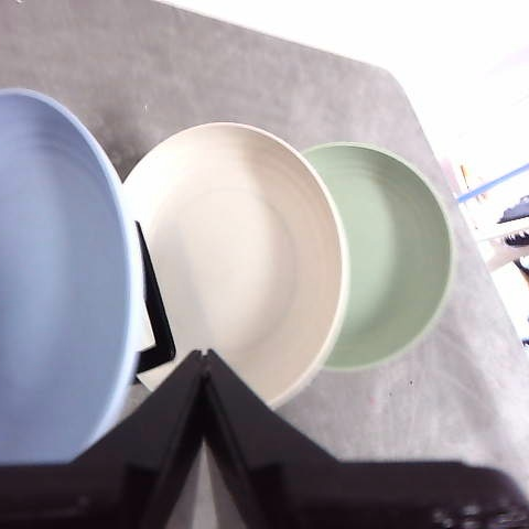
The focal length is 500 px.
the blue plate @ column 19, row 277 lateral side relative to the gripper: left
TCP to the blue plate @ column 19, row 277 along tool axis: 151 mm
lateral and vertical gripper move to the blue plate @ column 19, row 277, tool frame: left: 102 mm and down: 32 mm
